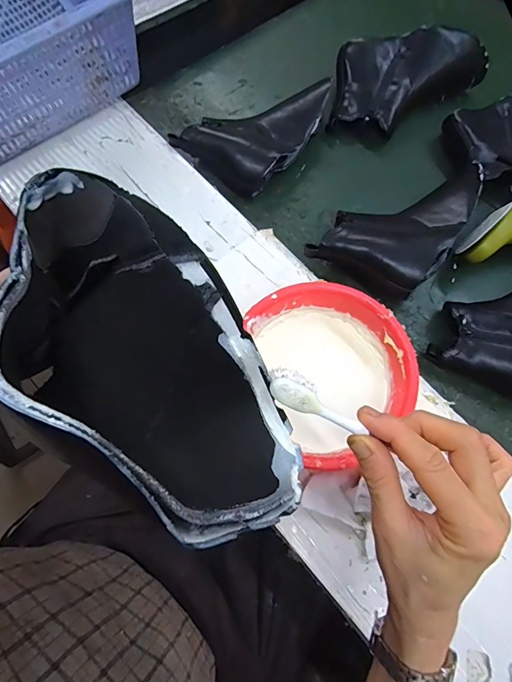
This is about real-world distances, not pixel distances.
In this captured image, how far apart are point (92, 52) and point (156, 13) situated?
0.275m

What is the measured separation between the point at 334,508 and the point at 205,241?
36.6cm

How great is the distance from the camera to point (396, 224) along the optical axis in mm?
520

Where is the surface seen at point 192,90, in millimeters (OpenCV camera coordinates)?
(-109, -429, 673)

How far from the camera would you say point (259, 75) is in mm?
699

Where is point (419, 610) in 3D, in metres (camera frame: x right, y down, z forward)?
(0.097, 0.160, 0.233)

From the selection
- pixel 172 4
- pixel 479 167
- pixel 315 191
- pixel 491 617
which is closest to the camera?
pixel 491 617

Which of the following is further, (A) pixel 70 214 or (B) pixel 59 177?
(A) pixel 70 214

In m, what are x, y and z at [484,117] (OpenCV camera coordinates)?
(0.350, -0.342, 0.600)

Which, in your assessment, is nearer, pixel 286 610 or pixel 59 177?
pixel 59 177

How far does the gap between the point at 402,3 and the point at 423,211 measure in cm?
53.0

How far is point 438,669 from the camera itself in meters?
0.243

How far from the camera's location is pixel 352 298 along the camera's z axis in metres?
0.433

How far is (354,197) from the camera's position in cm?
61.8

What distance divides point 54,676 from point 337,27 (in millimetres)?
960

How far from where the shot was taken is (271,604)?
441mm

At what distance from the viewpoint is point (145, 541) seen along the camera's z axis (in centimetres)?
41.5

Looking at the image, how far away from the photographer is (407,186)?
62.0 cm

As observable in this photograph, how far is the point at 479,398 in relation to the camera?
0.504m

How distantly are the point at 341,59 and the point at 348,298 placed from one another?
46.8 centimetres

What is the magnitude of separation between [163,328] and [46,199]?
109 millimetres

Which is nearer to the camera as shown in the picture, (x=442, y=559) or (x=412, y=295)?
(x=442, y=559)

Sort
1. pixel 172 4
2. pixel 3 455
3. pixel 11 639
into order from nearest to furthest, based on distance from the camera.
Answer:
1. pixel 11 639
2. pixel 172 4
3. pixel 3 455
